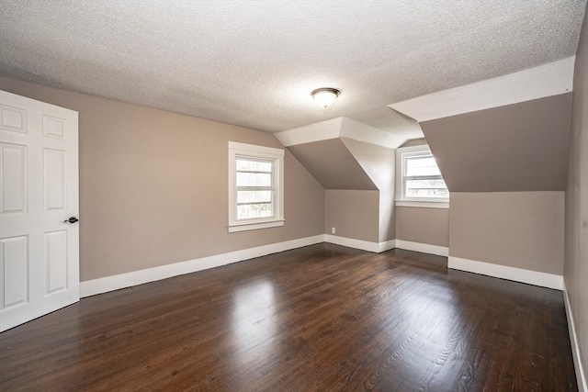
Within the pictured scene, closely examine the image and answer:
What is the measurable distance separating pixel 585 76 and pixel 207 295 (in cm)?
371

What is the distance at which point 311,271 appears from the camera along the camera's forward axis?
13.3ft

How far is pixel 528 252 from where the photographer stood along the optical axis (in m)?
3.57

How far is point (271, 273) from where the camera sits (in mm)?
3973

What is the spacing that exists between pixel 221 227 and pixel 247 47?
292cm

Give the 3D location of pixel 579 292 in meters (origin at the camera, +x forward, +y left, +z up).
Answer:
(1.87, -2.01, -0.68)

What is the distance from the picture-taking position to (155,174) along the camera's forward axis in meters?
3.64

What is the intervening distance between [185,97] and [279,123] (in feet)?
5.24

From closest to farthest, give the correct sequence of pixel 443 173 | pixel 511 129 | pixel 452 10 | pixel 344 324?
1. pixel 452 10
2. pixel 344 324
3. pixel 511 129
4. pixel 443 173

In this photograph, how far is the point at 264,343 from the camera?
2.18 metres

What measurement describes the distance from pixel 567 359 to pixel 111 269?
4.51 m

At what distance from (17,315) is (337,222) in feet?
16.4

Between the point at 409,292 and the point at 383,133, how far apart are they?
284 centimetres

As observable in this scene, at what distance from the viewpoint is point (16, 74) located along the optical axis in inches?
102

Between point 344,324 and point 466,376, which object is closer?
point 466,376

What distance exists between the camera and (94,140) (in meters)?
3.14

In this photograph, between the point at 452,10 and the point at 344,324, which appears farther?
the point at 344,324

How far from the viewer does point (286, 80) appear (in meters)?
2.71

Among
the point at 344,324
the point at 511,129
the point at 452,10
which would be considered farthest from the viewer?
the point at 511,129

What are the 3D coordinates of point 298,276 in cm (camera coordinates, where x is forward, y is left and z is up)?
(381, -6, -116)

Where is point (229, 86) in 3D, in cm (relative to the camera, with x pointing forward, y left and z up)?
(287, 70, 118)

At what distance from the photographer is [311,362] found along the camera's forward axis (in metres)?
1.96
